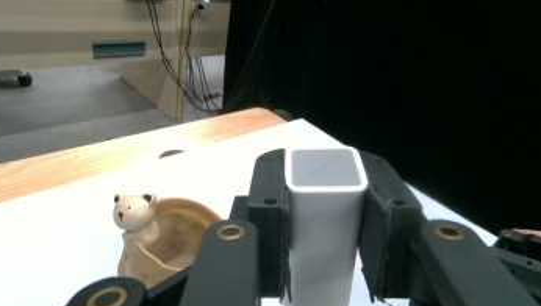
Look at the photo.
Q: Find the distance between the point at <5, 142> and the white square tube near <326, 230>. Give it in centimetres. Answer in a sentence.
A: I get 162.9 centimetres.
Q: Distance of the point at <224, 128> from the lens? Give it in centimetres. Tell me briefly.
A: About 58.6 centimetres from the camera.
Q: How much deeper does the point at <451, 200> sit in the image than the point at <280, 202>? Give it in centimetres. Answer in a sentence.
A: The point at <451, 200> is farther by 114.0 centimetres.
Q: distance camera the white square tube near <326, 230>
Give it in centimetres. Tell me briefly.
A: Around 9.1 centimetres.
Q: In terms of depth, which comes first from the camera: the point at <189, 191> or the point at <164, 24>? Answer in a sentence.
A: The point at <189, 191> is closer.
